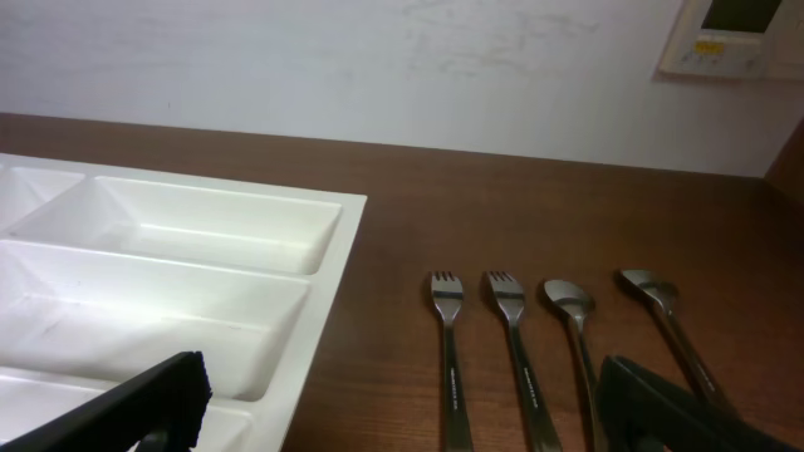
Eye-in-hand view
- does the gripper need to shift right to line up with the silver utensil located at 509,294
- yes
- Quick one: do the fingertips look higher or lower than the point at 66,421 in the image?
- In the image, the fingertips appear higher than the point at 66,421.
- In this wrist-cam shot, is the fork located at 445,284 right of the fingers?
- yes
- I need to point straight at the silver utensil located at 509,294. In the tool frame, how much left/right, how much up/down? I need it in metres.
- It's 0.094 metres right and 0.129 metres down.
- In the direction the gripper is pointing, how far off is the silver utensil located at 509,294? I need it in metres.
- About 0.223 metres along the axis.
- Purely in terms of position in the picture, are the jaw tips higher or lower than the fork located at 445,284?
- The jaw tips are lower in the picture.
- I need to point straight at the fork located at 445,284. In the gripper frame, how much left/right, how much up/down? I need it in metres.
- It's 0.039 metres right and 0.123 metres down in the gripper's frame.
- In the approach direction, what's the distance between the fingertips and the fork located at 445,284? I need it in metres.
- About 0.229 metres along the axis.
